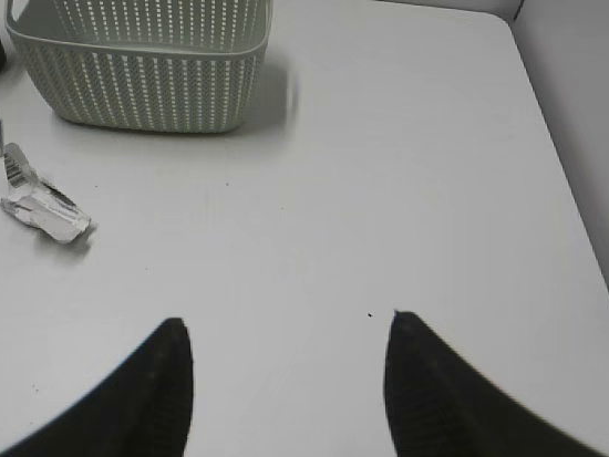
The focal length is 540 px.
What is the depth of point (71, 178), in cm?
44.3
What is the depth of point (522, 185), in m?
0.487
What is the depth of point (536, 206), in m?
0.473
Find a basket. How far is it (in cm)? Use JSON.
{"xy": [142, 61], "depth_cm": 41.0}
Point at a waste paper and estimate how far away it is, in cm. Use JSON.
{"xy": [44, 204], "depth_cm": 41.4}
